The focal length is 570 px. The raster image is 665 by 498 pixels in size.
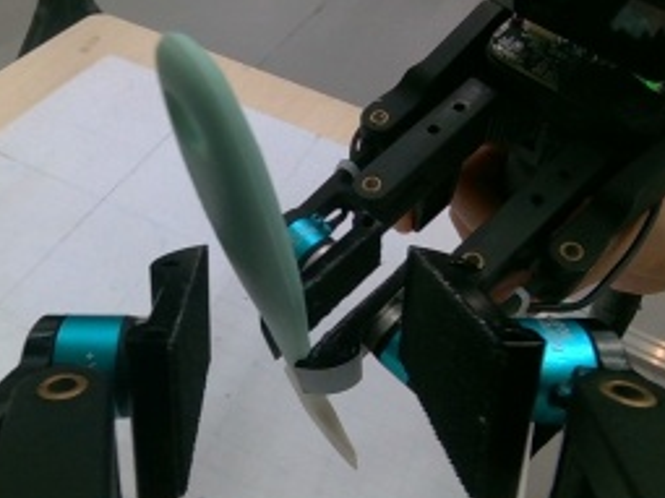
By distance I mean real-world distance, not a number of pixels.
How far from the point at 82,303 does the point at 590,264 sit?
13.57 inches

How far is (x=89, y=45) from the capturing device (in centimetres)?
62.9

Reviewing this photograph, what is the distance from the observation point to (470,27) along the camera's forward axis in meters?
0.175

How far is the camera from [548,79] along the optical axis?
159 mm

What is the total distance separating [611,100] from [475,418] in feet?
0.358

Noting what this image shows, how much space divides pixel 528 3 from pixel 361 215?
72 millimetres

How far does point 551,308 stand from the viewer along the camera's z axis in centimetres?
15.0

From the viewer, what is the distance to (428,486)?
1.193ft

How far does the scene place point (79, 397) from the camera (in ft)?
0.203

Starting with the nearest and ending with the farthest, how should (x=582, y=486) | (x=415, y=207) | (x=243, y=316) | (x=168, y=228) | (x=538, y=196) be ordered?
(x=582, y=486) → (x=538, y=196) → (x=415, y=207) → (x=243, y=316) → (x=168, y=228)

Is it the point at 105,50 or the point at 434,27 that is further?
the point at 434,27

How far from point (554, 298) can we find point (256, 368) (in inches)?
10.95

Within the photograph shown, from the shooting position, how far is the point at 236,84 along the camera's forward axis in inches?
25.03

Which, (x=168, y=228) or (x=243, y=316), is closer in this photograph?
(x=243, y=316)

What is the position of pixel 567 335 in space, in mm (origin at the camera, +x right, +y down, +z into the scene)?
(34, 13, 89)

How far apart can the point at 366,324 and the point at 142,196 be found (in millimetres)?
377

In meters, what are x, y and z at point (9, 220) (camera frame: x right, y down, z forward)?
(-0.256, -0.023, 0.418)

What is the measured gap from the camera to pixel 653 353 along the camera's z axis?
1351mm

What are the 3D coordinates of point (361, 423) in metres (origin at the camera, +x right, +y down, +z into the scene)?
(0.018, 0.117, 0.381)

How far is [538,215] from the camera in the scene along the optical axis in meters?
0.144

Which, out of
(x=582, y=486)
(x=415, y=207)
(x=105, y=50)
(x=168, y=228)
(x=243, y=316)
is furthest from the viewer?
(x=105, y=50)

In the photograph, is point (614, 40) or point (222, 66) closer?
point (614, 40)

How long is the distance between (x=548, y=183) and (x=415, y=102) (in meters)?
0.044
